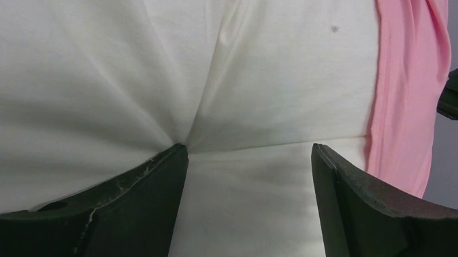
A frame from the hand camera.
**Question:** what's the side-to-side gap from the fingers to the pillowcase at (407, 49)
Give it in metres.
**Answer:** right 0.10

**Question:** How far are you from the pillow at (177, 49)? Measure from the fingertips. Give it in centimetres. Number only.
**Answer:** 6

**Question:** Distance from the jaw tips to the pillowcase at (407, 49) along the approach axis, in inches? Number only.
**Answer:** 3

